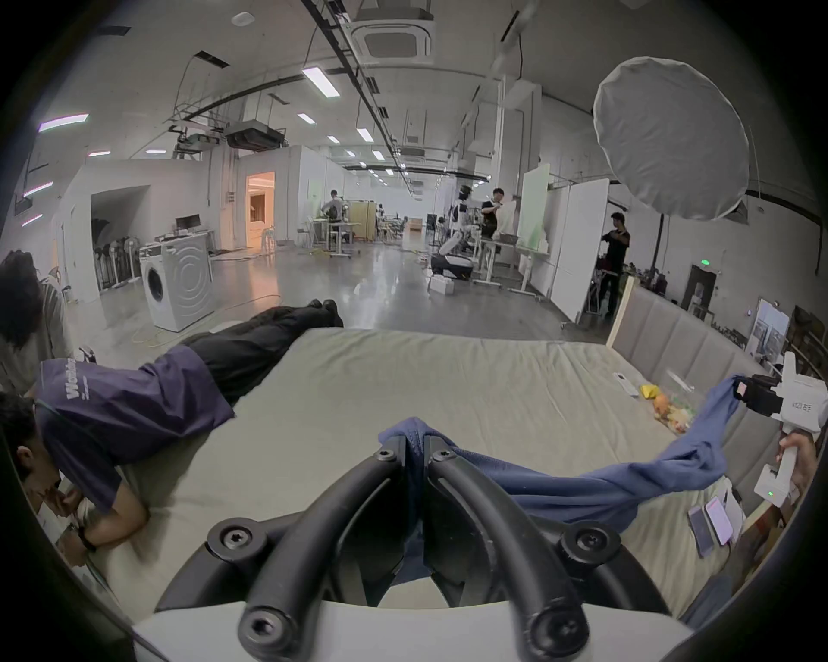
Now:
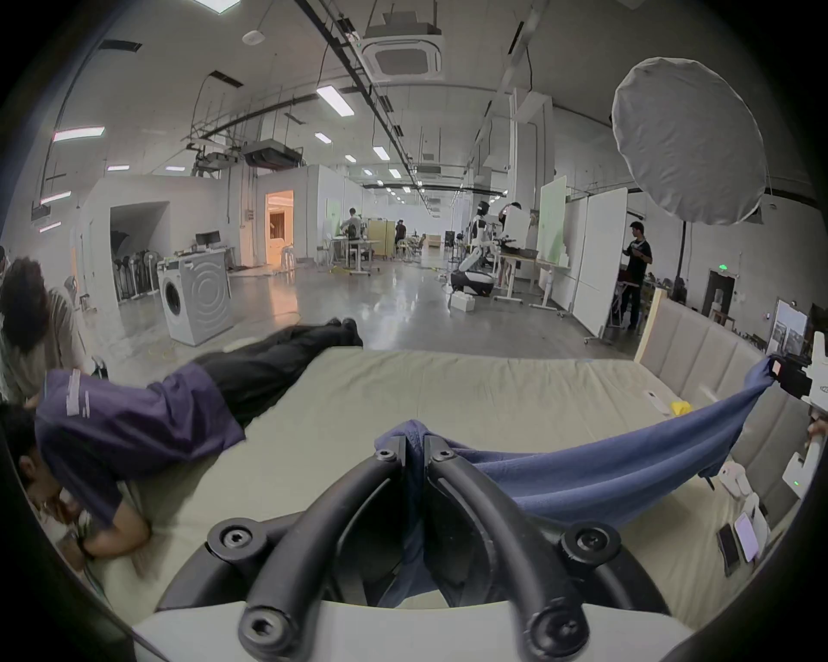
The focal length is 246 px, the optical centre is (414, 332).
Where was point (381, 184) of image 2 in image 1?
[363, 165]
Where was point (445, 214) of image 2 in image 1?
[427, 197]
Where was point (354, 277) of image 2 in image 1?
[335, 259]
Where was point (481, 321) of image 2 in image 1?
[459, 304]
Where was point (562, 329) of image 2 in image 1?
[540, 314]
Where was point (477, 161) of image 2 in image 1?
[462, 146]
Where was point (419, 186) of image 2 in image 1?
[402, 169]
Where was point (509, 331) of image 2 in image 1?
[487, 314]
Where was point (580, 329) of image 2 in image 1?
[557, 314]
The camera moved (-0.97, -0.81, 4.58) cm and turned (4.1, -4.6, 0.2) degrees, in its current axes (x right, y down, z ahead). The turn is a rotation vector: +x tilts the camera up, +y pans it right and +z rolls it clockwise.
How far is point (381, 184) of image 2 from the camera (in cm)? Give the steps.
In image 1: (363, 165)
Lens distortion: too large to triangulate
Depth: about 647.9 cm
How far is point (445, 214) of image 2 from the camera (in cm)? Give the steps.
In image 1: (427, 197)
Lens distortion: too large to triangulate
Depth: about 657.2 cm
